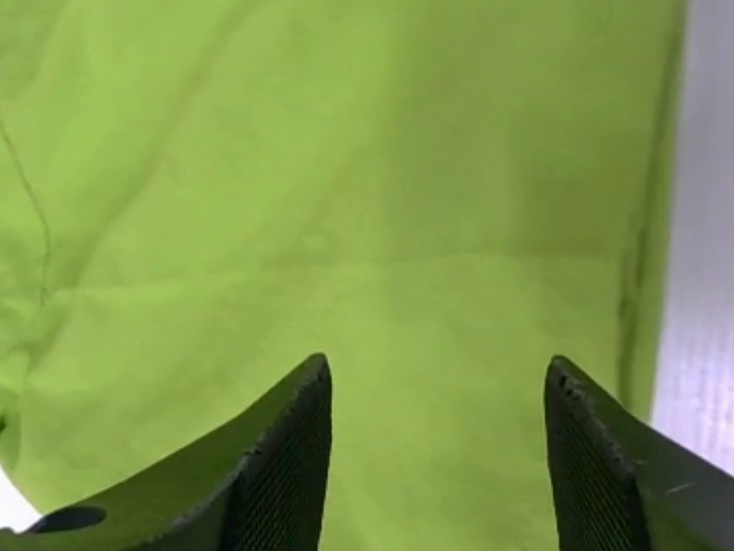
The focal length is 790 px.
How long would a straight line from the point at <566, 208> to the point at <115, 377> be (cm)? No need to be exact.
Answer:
19
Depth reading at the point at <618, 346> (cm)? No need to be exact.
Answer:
21
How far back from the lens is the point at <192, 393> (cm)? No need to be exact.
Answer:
29
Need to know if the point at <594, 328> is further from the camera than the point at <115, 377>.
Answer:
no
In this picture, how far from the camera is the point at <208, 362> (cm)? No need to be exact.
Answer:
28
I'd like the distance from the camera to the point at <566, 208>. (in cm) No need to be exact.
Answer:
21
